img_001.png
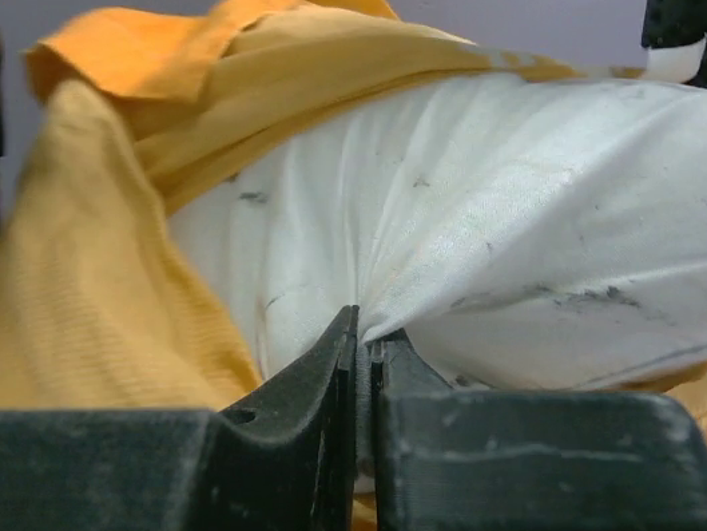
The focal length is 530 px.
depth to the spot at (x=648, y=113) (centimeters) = 15.1
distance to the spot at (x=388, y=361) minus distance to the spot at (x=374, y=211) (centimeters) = -6.4
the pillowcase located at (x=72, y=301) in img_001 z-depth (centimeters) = 16.4
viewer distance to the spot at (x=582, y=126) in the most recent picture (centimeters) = 15.5
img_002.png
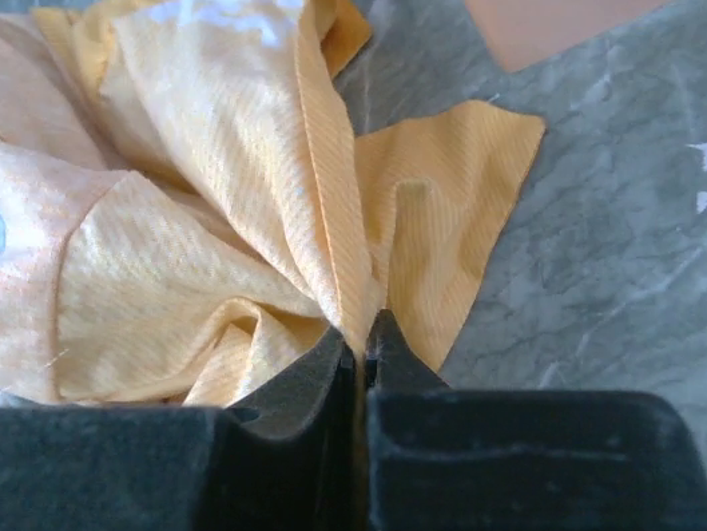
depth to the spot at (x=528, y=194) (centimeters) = 19.1
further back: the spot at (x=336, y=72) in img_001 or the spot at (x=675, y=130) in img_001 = spot at (x=336, y=72) in img_001
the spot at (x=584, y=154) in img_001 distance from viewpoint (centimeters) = 14.3
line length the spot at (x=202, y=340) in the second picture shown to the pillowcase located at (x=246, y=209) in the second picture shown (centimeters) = 4.7
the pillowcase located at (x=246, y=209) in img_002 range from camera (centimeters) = 16.4
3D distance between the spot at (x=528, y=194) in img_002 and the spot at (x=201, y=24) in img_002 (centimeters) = 13.6
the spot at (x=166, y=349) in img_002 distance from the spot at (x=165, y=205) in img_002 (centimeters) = 4.7
